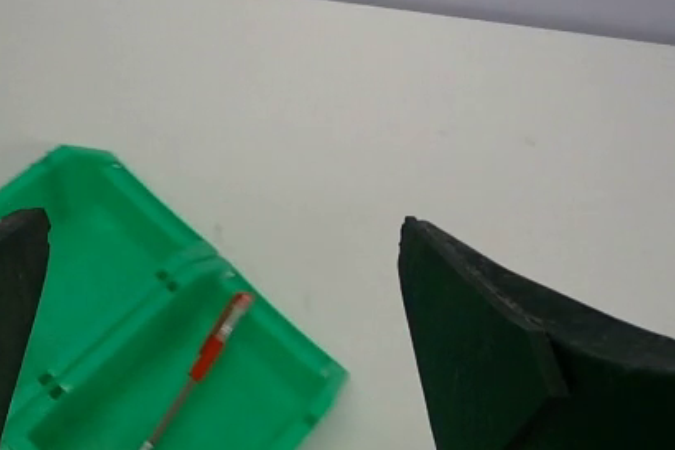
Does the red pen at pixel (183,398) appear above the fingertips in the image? no
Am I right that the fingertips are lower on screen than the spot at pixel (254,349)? no
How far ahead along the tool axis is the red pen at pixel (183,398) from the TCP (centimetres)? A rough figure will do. 6
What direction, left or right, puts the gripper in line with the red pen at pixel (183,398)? left
